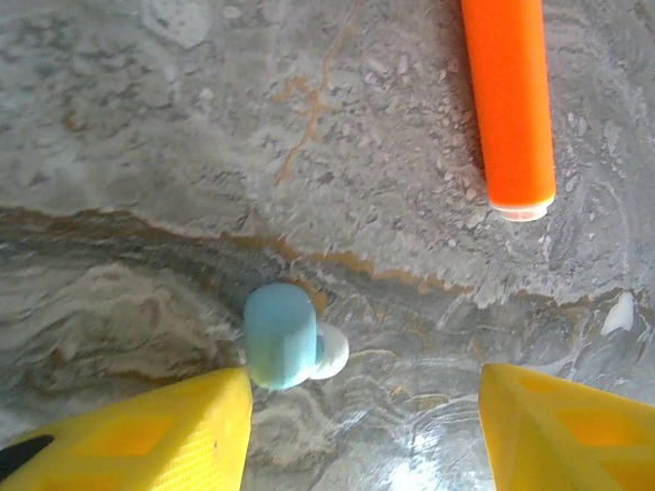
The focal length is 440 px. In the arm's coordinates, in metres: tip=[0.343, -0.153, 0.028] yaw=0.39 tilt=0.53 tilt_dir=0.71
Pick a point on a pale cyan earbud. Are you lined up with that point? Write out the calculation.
Pale cyan earbud: pixel (281, 336)
Going straight down, the gripper lands at: (345, 369)
Offset right in the image: about -0.017 m
Offset up in the image: about 0.017 m
Image right, in the arm's axes = (cos(yaw), sin(yaw)) = (cos(0.39), sin(0.39)) = (0.925, 0.380)
Image up, in the arm's axes = (-sin(yaw), cos(yaw)) = (-0.380, 0.925)
Move = offset right * image right + offset up * image up = -0.017 * (0.925, 0.380) + 0.017 * (-0.380, 0.925) = (-0.022, 0.009) m
Goal = tip + move = (0.343, -0.153) + (-0.022, 0.009) = (0.321, -0.144) m
Length of the move = sqrt((-0.022)^2 + 0.009^2) = 0.024 m
Lined up (within 0.02 m)? 0.024 >= 0.02, so no
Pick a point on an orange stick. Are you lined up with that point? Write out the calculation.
Orange stick: pixel (506, 81)
Going straight down, the gripper lands at: (345, 369)
Offset right in the image: about 0.037 m
Offset up in the image: about 0.063 m
Image right, in the arm's axes = (cos(yaw), sin(yaw)) = (cos(0.39), sin(0.39)) = (0.925, 0.380)
Image up, in the arm's axes = (-sin(yaw), cos(yaw)) = (-0.380, 0.925)
Move = offset right * image right + offset up * image up = 0.037 * (0.925, 0.380) + 0.063 * (-0.380, 0.925) = (0.010, 0.072) m
Goal = tip + move = (0.343, -0.153) + (0.010, 0.072) = (0.353, -0.081) m
Length of the move = sqrt(0.010^2 + 0.072^2) = 0.073 m
Lined up (within 0.02 m)? 0.073 >= 0.02, so no
